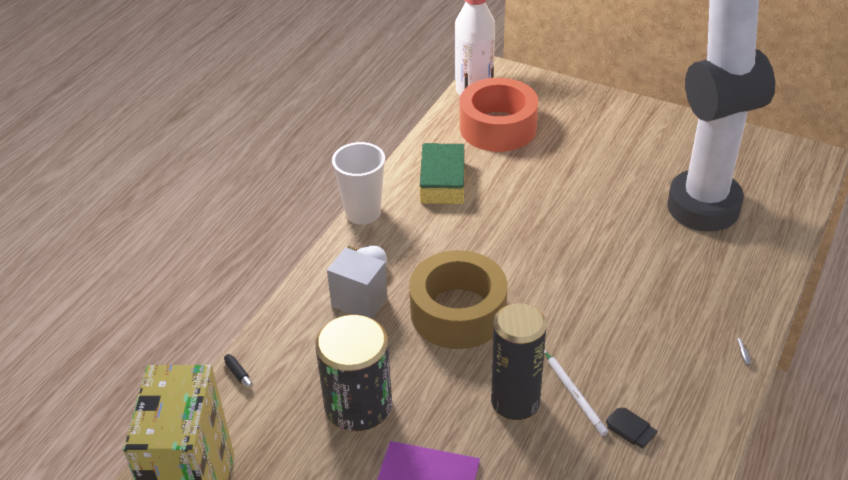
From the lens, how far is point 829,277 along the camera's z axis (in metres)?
2.107

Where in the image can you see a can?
(517, 361)

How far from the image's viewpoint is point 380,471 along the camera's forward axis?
107.2 cm

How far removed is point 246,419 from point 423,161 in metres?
0.439

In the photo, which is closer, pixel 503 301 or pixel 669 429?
pixel 669 429

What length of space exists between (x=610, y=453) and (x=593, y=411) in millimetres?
51

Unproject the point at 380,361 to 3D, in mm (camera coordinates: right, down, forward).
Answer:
(-44, 122, 1057)

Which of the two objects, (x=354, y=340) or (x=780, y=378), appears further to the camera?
(x=780, y=378)

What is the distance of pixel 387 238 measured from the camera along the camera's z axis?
1.336 metres

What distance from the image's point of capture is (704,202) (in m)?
1.319

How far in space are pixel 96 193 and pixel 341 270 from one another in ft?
4.317

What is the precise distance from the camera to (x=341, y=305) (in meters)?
1.241

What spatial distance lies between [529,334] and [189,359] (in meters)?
1.110

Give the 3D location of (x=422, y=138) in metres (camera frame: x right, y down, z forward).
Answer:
(-0.002, -0.144, 1.484)

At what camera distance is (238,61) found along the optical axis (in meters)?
2.722

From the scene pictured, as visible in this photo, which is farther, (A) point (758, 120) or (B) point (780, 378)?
(B) point (780, 378)

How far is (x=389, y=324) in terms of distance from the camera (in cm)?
122.9

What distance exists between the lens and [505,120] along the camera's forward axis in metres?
1.431
